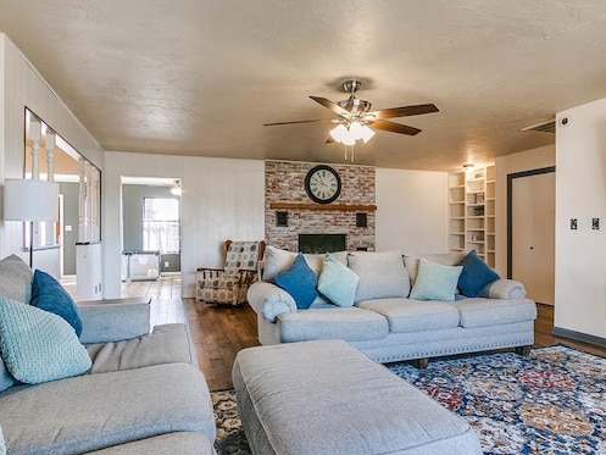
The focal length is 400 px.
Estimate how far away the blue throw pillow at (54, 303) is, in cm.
206.6
